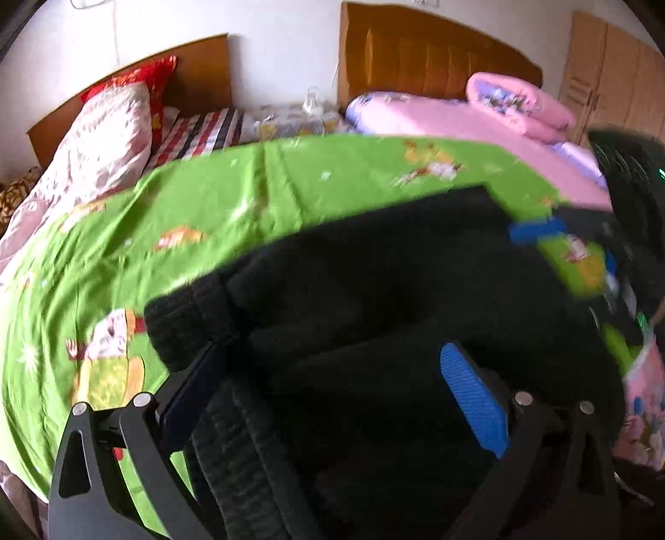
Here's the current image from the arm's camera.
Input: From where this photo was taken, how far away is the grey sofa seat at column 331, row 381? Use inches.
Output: This photo doesn't show any grey sofa seat.
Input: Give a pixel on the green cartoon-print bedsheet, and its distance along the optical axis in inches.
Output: column 207, row 212, 11.2 inches
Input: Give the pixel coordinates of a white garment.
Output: I don't see a white garment.
